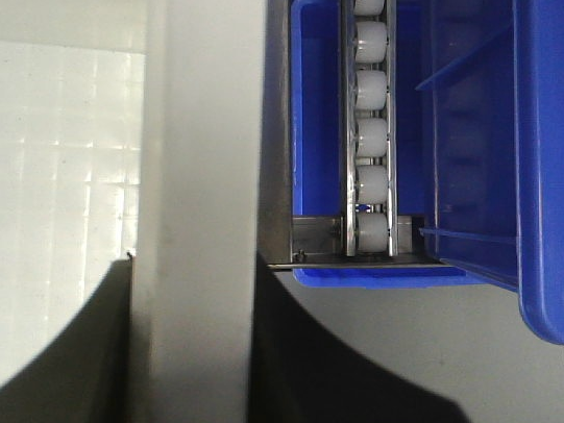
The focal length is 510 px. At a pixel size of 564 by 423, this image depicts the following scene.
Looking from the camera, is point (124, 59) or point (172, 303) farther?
point (124, 59)

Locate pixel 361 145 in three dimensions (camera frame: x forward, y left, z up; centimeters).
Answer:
(37.7, -5.8, 4.9)

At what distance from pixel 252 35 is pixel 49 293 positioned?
0.878ft

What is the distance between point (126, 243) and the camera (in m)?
0.334

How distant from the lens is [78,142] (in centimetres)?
27.6

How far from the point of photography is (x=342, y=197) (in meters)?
0.385

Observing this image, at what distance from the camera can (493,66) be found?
25.4 cm

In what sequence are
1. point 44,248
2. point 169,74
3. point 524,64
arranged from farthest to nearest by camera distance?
point 44,248, point 524,64, point 169,74

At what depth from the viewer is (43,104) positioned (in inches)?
10.27

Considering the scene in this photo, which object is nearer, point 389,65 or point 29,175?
point 29,175

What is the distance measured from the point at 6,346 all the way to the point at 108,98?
15.4 cm

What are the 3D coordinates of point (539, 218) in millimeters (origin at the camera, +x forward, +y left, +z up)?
(201, -99, -3)

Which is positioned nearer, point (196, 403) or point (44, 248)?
point (196, 403)

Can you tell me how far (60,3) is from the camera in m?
0.261

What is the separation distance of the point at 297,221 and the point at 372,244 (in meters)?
0.059

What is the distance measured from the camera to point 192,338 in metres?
0.082

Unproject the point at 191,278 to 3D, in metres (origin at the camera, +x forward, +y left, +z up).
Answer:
(0.081, 0.014, -0.010)

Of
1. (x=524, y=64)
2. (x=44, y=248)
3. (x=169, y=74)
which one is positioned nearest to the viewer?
(x=169, y=74)

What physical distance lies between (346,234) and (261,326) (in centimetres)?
30.5

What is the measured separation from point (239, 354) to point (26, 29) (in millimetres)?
258

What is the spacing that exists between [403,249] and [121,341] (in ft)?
1.081

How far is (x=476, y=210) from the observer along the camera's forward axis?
11.81 inches

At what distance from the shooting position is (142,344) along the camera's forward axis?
0.277 feet
